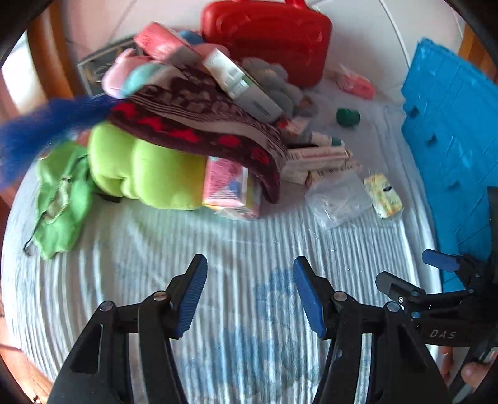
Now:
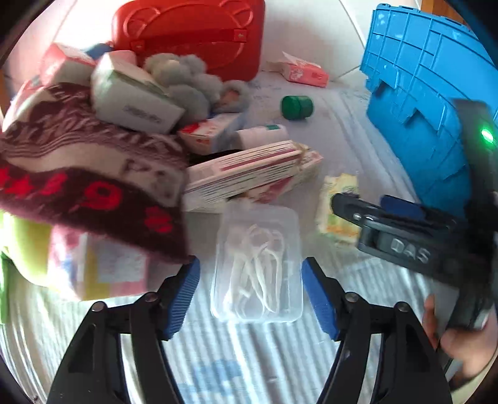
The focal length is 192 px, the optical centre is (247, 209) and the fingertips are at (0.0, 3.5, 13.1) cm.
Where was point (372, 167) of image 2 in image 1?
[396, 171]
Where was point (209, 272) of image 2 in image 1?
[290, 213]
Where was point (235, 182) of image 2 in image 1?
[308, 165]
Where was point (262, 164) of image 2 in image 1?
[325, 159]
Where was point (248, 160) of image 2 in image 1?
[318, 154]
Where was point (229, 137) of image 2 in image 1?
[306, 136]
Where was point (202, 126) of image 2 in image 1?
[290, 124]
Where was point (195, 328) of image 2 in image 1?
[279, 244]
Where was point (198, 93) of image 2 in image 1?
[289, 99]
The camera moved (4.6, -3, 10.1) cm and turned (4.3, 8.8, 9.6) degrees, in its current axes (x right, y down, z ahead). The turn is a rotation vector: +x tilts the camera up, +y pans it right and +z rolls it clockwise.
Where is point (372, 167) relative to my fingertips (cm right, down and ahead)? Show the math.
Same point in image 1: (396, 171)
Lens distortion: too large to triangulate
Depth by eye ≈ 22.8 cm
Right of the camera ≈ 17.9 cm
Down from the camera ≈ -5.9 cm
Offset = (right, down, depth) - fingertips = (17.9, -5.9, 22.8) - (0.0, 3.5, 13.1) = (17.9, -9.4, 9.7) cm
Between the fingers? no
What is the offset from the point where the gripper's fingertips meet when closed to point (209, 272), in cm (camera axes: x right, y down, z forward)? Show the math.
Same point in image 1: (290, 213)
Lens distortion: small
Corrected for the turn = (290, 213) rotated by (-4.3, -8.8, -9.6) degrees = (261, 223)
Disparity in x = 261 - 209 = 52 px
Pixels from centre = 261 - 247 = 14 px
Depth = (focal length · move right - pixels from centre · move ahead) / disparity = (192 · 4.6 - 14 · 10.1) / 52 = (883.2 - 141.4) / 52 = 741.8 / 52 = 14.3 cm
Right of the camera ≈ -2.9 cm
Down from the camera ≈ 4.9 cm
Offset = (right, down, depth) - fingertips = (-2.9, 4.9, 14.3) - (0.0, 3.5, 13.1) = (-2.9, 1.4, 1.2) cm
Between the fingers? maybe
